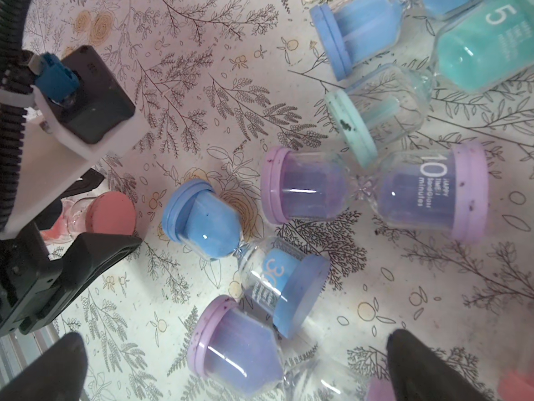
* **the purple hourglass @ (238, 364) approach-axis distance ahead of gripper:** 1.7 in.
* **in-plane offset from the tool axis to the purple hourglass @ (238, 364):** Right by 0.1 in / down by 2.7 in.
